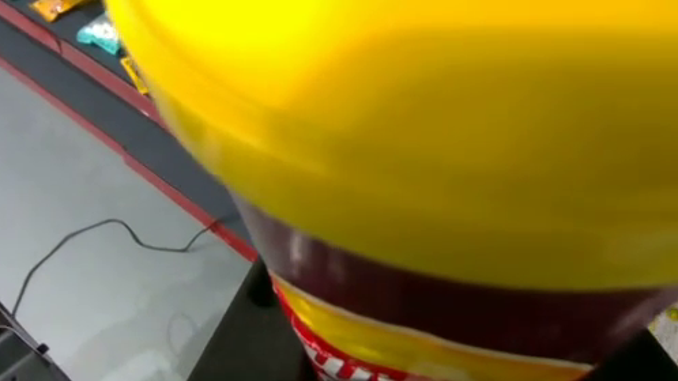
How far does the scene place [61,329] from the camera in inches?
51.27

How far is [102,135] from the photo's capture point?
1.52 meters

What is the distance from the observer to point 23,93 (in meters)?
1.71

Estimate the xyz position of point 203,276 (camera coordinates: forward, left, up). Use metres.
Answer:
(1.330, 0.385, -0.250)

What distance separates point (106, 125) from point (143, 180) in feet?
0.71

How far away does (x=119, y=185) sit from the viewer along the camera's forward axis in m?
1.49

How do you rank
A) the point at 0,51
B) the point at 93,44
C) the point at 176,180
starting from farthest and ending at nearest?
the point at 0,51 > the point at 176,180 > the point at 93,44

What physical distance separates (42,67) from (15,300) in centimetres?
81.8

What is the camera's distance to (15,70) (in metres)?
1.67

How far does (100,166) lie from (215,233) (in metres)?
0.50

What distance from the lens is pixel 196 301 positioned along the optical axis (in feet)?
4.27

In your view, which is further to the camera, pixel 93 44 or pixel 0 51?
pixel 0 51

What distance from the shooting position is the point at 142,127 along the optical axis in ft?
4.89

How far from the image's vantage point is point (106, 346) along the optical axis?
1269 mm

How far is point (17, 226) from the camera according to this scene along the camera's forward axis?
146.5 centimetres

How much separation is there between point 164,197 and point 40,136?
0.54 meters

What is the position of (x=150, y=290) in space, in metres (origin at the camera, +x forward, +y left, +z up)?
(1.334, 0.535, -0.288)

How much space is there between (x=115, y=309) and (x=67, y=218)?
35.7cm

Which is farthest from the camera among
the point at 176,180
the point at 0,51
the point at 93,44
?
the point at 0,51

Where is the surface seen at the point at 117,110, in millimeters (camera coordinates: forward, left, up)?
(1539, 720, 260)

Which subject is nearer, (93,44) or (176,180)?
(93,44)

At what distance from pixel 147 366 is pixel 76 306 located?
29.1 cm

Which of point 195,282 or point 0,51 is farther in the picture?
point 0,51
